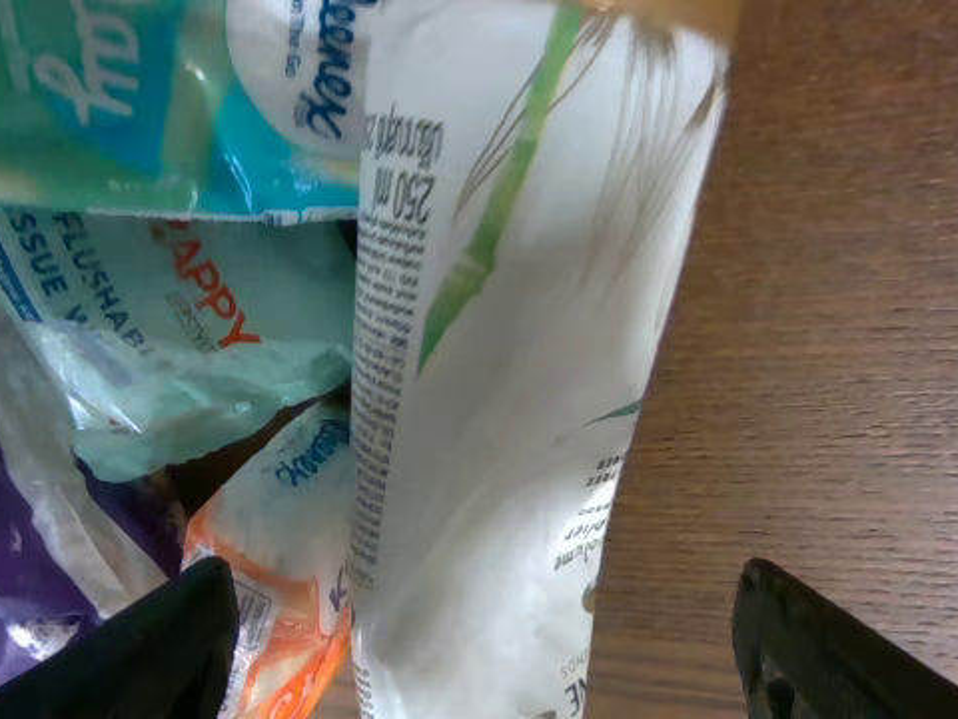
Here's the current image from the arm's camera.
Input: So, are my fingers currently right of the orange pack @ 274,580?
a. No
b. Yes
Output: b. Yes
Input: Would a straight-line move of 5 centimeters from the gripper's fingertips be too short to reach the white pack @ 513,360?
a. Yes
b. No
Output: b. No
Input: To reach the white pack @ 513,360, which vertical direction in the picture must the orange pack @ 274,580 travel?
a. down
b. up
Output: b. up
